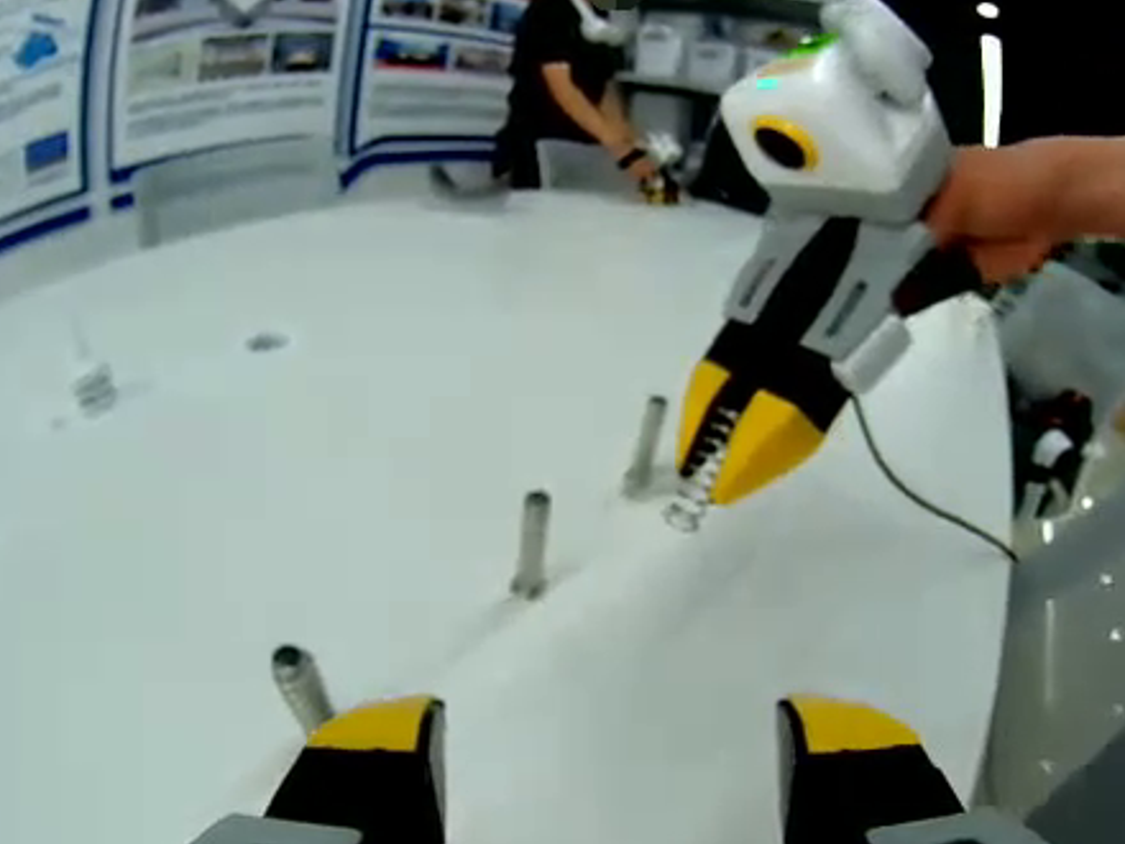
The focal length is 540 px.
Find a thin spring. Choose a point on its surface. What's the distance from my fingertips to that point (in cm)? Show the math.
Where the fingertips would meet: pixel (616, 703), depth ≈ 11.6 cm
Thin spring: pixel (722, 430), depth ≈ 21.6 cm
Ahead = object depth − fingertip depth = 21.6 − 11.6 = 10.0 cm
Right of the fingertips ≈ 4.5 cm
Down from the fingertips ≈ -6.6 cm
Straight-line distance = √(ahead² + right² + down²) = √(10.0² + 4.5² + (-6.6)²) = 12.8 cm
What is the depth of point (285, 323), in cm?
45.7
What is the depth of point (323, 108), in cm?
163.5
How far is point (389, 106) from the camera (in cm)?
185.1
